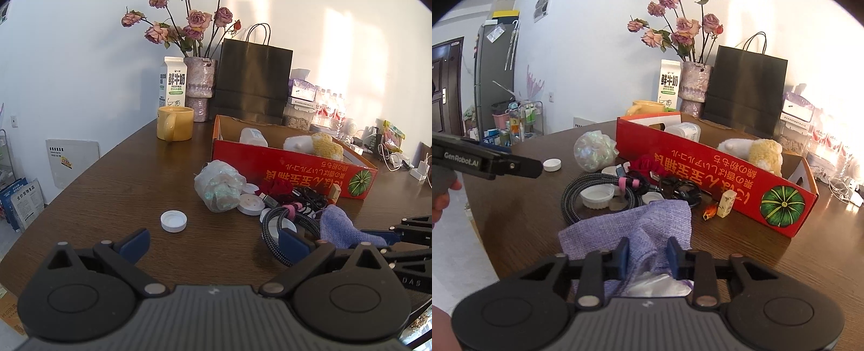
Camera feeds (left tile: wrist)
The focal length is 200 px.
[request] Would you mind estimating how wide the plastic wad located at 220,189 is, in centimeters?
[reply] approx. 6.5 cm
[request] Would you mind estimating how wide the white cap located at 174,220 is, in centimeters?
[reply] approx. 3.0 cm
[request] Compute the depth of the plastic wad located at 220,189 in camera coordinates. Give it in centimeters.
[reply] approx. 24.1 cm
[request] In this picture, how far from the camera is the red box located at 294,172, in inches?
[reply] approx. 12.3 in
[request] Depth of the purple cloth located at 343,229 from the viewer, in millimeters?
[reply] approx. 207 mm
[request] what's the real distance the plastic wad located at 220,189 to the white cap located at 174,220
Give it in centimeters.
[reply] approx. 6.7 cm
